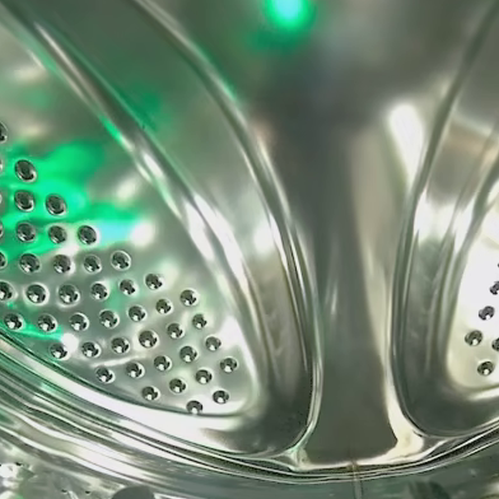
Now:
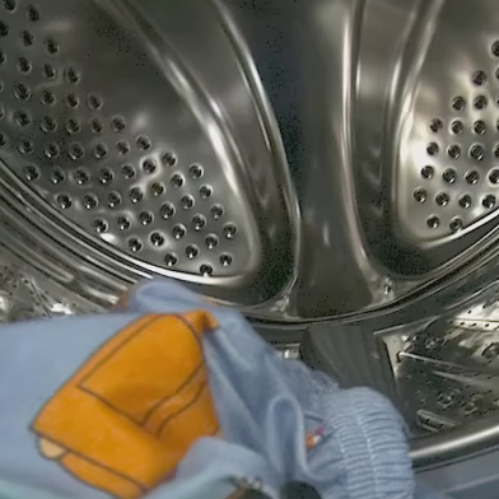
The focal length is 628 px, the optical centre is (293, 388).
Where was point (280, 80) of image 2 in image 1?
[306, 196]
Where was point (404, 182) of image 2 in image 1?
[456, 323]
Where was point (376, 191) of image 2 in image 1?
[422, 333]
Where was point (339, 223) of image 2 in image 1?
[370, 372]
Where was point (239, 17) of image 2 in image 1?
[262, 121]
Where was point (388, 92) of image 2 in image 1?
[456, 221]
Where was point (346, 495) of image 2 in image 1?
out of view
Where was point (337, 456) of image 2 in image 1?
out of view
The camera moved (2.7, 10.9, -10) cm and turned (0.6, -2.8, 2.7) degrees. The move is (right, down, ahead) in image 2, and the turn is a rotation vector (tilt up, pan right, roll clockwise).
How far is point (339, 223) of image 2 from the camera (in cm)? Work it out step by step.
In image 1: (370, 372)
Lens distortion: small
Corrected for the turn = (370, 372) rotated by (-0.6, 2.8, -2.7) degrees = (401, 374)
Parallax in y = 374 - 223 = 151 px
Pixels from centre = 374 - 388 = -14 px
Depth = (focal length × move down - pixels from centre × move ahead) / parallax = (628 × 10.9 - (-14) × (-10)) / 151 = (6845.2 - 140) / 151 = 6705.2 / 151 = 44.4 cm
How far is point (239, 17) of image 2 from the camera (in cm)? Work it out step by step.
In image 1: (262, 121)
Lens distortion: small
Corrected for the turn = (262, 121) rotated by (-0.6, 2.8, -2.7) degrees = (280, 130)
Parallax in y = 130 - 17 = 113 px
Pixels from centre = 130 - 388 = -258 px
Depth = (focal length × move down - pixels from centre × move ahead) / parallax = (628 × 10.9 - (-258) × (-10)) / 113 = (6845.2 - 2580) / 113 = 4265.2 / 113 = 37.7 cm
